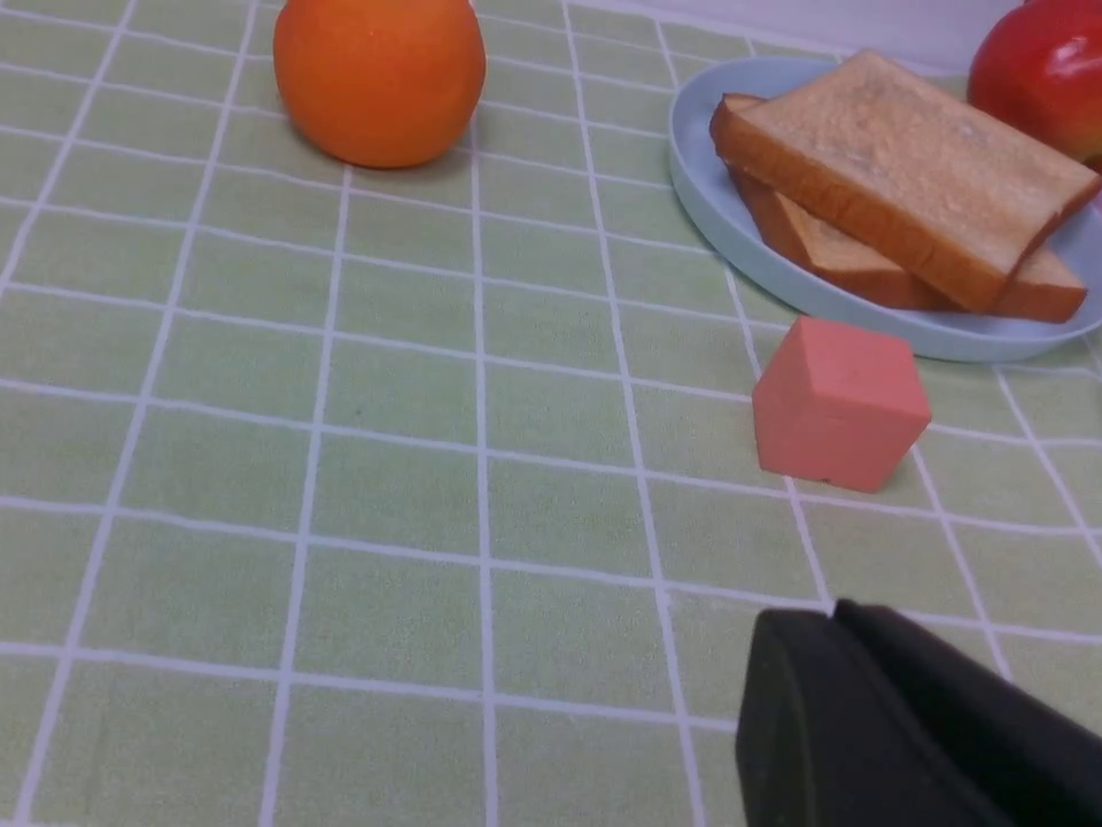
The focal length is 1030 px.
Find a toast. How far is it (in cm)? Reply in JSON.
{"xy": [899, 164], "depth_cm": 37.0}
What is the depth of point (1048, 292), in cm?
36.4
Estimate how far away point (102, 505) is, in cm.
24.8
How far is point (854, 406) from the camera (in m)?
0.281
